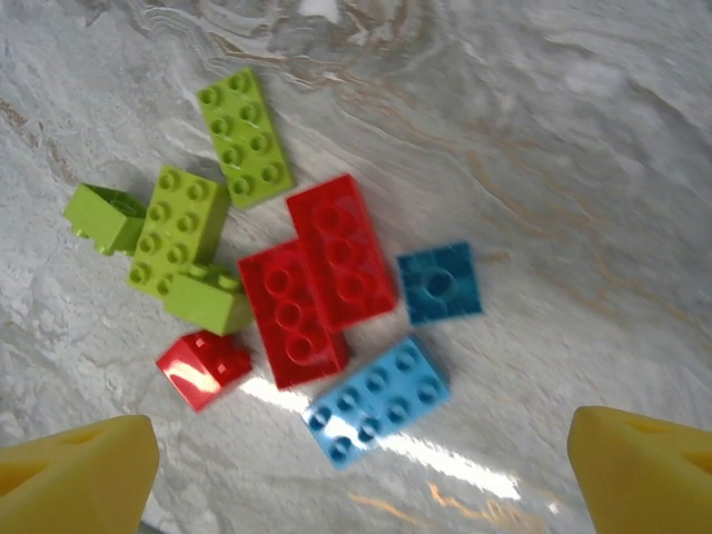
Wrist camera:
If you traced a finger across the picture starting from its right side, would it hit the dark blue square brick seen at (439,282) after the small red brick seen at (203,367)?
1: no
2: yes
1
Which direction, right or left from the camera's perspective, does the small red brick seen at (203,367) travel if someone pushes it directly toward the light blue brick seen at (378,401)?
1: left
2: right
2
